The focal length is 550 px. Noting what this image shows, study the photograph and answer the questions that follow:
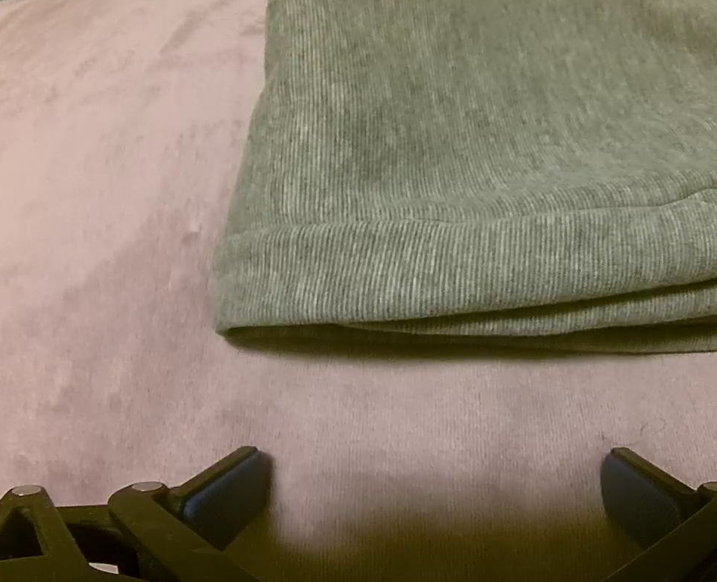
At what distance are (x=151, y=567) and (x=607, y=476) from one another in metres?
0.12

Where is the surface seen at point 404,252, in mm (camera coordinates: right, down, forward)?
(12, -10, 146)

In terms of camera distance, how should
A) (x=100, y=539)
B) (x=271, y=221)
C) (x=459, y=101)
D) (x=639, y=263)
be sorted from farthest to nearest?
(x=459, y=101), (x=271, y=221), (x=639, y=263), (x=100, y=539)

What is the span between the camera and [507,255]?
141 millimetres

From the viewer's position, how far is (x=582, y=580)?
13.3cm

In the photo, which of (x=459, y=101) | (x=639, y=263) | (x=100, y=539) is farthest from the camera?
(x=459, y=101)

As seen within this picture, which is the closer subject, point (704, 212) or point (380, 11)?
point (704, 212)

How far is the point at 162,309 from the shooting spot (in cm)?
19.4

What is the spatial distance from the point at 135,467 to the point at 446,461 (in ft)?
0.33

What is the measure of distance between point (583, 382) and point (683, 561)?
0.356 ft

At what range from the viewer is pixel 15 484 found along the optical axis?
15.7 cm

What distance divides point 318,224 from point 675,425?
0.427 ft

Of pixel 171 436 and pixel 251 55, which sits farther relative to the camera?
pixel 251 55

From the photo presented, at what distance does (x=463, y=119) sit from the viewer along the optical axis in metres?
0.18

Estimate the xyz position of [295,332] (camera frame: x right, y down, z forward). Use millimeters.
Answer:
(-21, 14, 187)

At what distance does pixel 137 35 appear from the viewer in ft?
1.06

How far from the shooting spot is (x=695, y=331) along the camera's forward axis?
168 millimetres

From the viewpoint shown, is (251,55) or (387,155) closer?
(387,155)

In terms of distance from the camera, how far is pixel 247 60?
0.28 metres

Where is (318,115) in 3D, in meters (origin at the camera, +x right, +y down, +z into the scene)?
(-0.013, -0.053, 0.163)

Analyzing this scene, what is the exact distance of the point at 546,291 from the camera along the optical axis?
14.0 centimetres

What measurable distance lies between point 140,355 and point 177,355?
0.048ft

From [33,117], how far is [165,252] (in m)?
0.17
